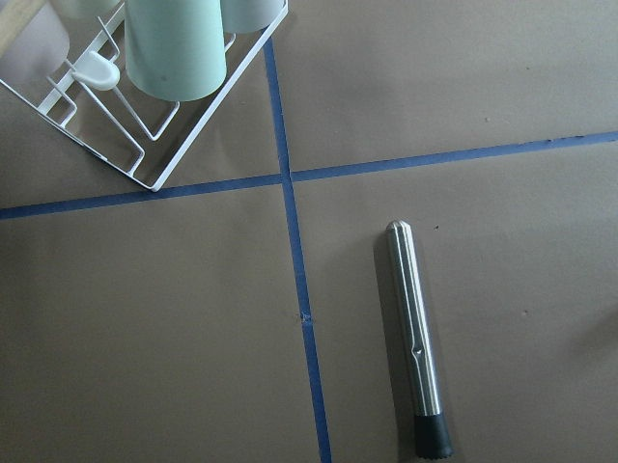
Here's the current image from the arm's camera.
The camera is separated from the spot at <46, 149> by 421mm.
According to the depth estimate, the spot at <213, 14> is 306mm from the camera.
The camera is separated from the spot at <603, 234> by 438mm.
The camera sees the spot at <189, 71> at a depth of 321mm.
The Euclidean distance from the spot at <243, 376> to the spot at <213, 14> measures 295mm.
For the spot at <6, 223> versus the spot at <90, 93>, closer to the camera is the spot at <90, 93>.
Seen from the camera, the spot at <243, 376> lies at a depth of 404mm.
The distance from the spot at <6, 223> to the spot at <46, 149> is 77mm.
